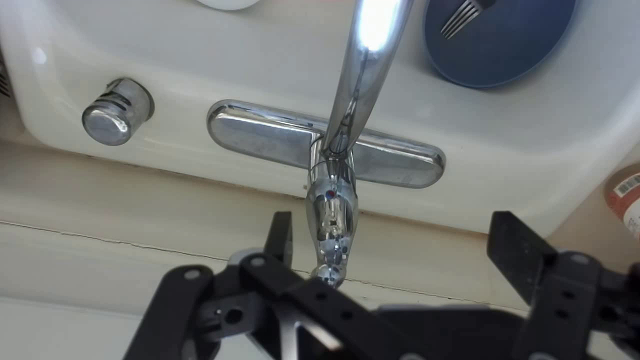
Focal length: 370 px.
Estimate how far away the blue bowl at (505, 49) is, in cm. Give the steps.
Actual size ≈ 17.0 cm
Edges: (425, 44), (556, 44)
Apparent size = 556 − 425 = 131 px
Depth = focal length × actual size ÷ apparent size = 370 × 17.0 ÷ 131 = 48.0 cm
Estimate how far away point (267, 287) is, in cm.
10.1
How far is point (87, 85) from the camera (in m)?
0.35
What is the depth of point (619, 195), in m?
0.42
